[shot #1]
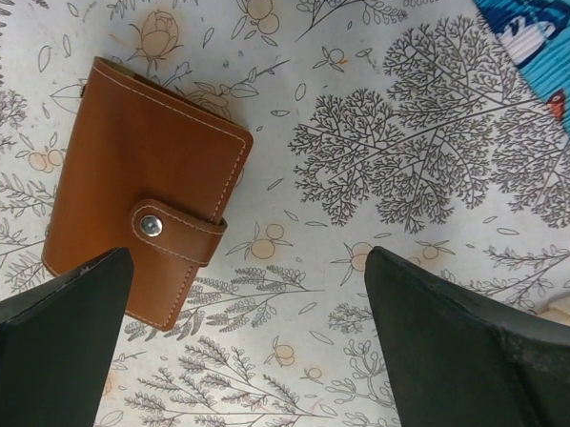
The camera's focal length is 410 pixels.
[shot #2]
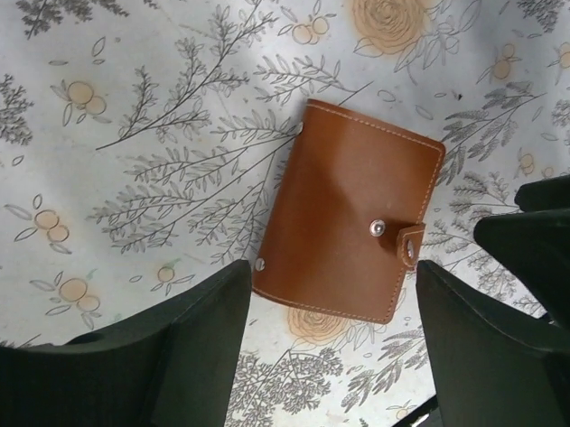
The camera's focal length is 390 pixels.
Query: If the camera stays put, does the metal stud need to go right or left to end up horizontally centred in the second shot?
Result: left
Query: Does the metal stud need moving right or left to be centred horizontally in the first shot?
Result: right
